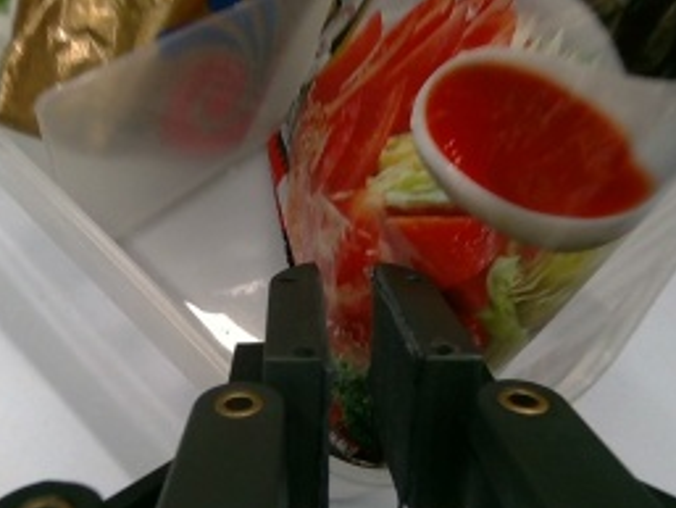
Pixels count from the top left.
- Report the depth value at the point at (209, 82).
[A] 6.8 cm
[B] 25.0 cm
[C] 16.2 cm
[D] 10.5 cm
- [C]
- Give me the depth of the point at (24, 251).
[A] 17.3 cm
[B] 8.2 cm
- [A]
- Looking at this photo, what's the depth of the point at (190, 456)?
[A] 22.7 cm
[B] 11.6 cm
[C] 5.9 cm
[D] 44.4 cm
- [C]
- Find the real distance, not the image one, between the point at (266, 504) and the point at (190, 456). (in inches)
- 0.4 in
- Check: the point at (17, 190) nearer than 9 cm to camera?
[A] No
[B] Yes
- [A]
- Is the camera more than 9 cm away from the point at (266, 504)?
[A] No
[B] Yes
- [A]
